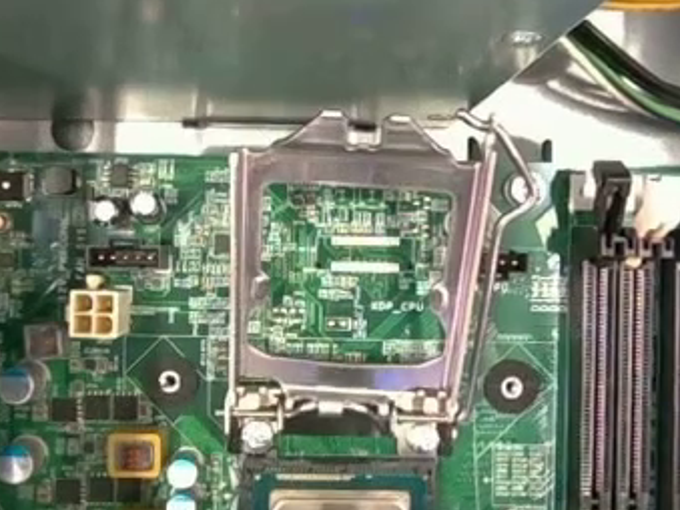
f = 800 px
what depth is the spot at (315, 29) at
Report lengths in millimeters. Digits only.
108

Which sits further from the lens, the spot at (652, 93) or the spot at (400, 65)?
spot at (652, 93)

Estimate depth: the spot at (117, 209). Report lengths in millimeters. Digits only.
165

